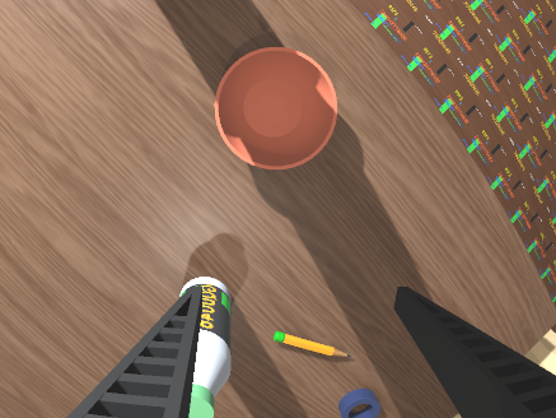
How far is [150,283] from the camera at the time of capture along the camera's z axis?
38.5 centimetres

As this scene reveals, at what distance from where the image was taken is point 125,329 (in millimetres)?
396

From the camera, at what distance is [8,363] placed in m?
0.395

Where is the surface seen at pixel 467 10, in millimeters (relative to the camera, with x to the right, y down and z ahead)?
(616, -616, 1088)

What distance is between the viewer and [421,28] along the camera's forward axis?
1091mm

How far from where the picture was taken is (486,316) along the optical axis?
443 millimetres

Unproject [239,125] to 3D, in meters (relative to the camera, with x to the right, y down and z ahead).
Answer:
(-0.033, -0.072, 0.345)

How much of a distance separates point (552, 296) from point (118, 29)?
1787 mm

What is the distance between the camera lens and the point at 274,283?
1.306 feet

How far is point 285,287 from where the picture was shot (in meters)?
0.400

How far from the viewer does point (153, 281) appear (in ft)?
1.260

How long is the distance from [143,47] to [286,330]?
0.313 m
